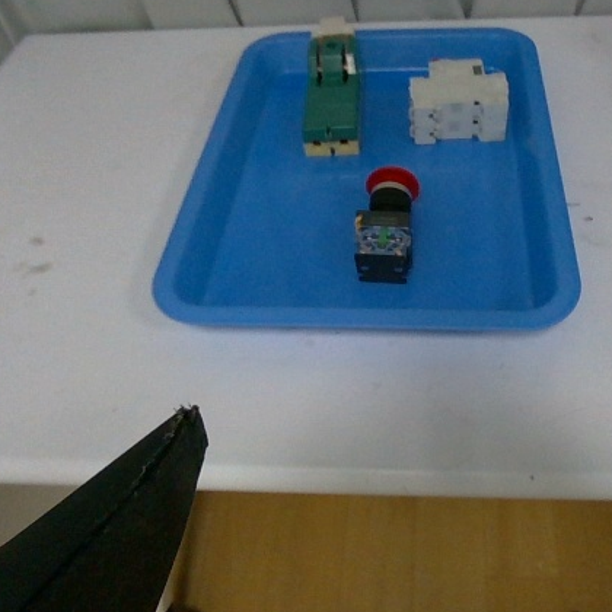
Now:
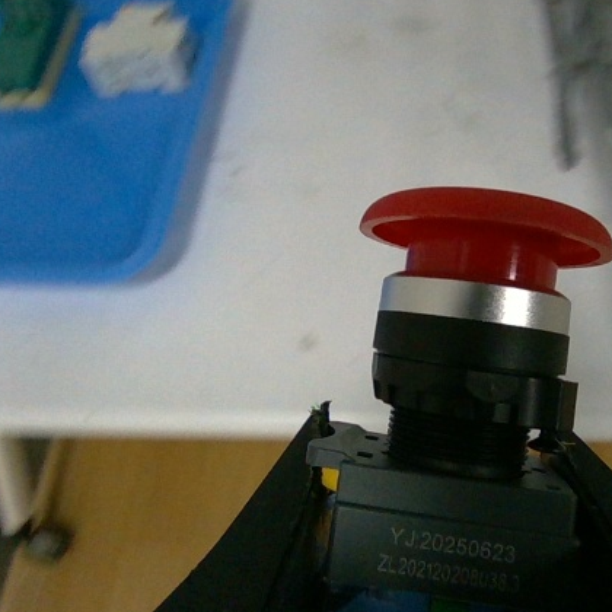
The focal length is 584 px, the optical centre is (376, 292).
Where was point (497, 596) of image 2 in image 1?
moved
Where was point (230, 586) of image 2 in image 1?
on the gripper
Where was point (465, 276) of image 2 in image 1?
moved
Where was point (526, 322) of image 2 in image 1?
out of view
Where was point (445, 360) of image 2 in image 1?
moved
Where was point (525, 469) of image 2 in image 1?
on the gripper
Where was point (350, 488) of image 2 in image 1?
moved
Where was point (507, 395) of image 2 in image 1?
moved
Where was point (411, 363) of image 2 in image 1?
moved
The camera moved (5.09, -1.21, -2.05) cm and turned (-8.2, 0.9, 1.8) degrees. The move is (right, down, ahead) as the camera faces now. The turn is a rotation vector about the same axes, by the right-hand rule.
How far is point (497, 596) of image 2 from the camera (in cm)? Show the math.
Same point in image 1: it moved, so can't triangulate
Depth by eye ≈ 7.1 cm
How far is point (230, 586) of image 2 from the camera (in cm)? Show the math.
Same point in image 1: it moves with the camera, so can't triangulate
Depth by eye ≈ 6.3 cm
